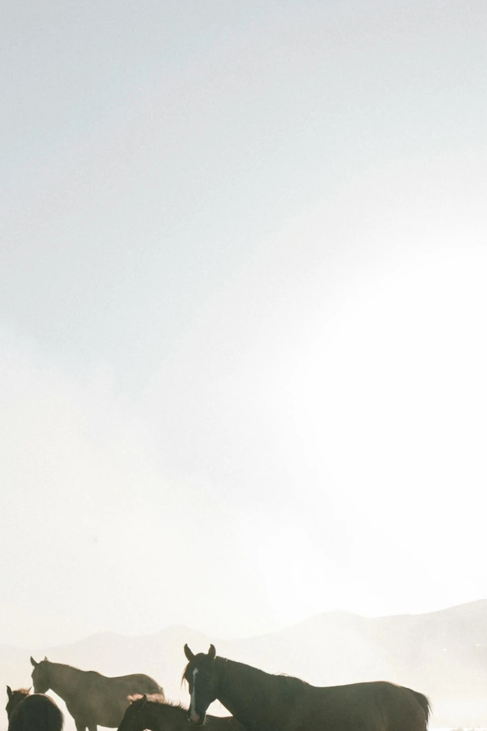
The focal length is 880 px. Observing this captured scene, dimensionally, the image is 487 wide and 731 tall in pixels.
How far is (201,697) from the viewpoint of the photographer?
11.6m

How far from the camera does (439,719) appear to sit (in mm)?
60299

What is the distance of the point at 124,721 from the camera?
42.4 feet

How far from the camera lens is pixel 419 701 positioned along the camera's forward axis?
11936mm

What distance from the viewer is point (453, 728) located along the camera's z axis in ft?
148

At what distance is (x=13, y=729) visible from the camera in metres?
14.4

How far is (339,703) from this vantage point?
37.8 feet

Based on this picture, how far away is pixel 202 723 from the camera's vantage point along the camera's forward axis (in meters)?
12.6

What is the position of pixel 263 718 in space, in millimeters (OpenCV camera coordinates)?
(277, 4900, 11572)

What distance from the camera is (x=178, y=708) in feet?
42.5
